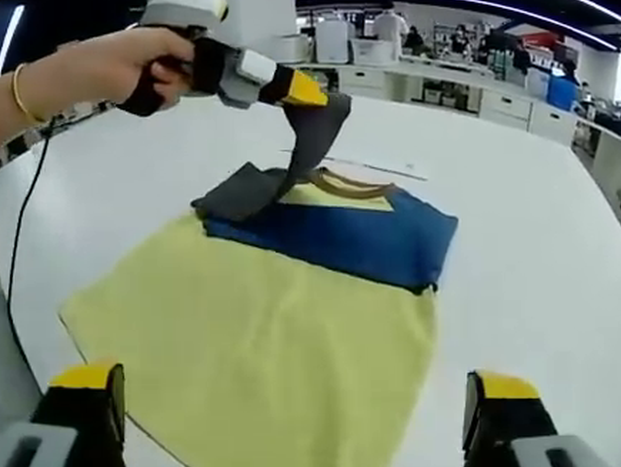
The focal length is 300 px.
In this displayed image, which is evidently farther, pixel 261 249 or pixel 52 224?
pixel 52 224

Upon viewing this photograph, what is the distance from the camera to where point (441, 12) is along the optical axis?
4.353 meters

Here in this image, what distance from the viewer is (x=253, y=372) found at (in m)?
0.217

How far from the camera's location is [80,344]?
0.225 meters

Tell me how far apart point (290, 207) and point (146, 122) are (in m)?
0.900

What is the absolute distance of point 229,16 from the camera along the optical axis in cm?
223.9

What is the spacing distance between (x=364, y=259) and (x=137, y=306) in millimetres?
245

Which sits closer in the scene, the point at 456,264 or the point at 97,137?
the point at 456,264

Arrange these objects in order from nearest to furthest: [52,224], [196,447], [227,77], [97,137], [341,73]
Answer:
[196,447]
[227,77]
[52,224]
[97,137]
[341,73]

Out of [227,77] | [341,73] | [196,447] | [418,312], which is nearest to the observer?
[196,447]

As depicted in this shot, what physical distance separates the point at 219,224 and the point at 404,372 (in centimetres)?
27.6

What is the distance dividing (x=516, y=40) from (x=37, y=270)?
236.39 inches

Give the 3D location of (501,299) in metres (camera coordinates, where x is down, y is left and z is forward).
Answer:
(0.068, -0.202, 0.265)

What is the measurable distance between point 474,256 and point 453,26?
6.349 m

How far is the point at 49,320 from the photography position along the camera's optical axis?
9.68 inches

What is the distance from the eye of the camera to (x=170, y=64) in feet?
0.622

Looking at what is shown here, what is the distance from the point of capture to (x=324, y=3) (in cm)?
479.6

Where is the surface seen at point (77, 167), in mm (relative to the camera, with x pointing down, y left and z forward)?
(-190, 661, 656)

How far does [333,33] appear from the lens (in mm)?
2068

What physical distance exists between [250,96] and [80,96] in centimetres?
13.5

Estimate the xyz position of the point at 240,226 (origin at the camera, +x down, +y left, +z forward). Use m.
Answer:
(-0.009, 0.087, 0.368)

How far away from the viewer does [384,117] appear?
77.5 cm

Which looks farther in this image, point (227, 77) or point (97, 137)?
point (97, 137)
